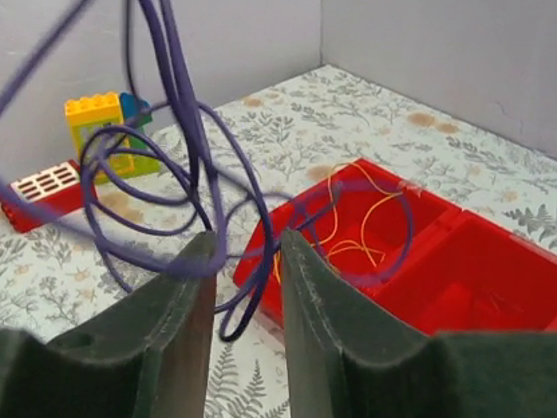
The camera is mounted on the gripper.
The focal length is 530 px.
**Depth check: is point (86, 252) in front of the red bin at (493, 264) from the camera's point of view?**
no

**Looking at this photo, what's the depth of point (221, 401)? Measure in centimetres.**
approximately 42.6 cm

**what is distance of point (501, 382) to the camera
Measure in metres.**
approximately 0.033 m

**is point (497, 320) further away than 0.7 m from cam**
no

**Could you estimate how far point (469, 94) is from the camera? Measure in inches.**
approximately 29.0 in

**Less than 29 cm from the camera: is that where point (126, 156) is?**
no

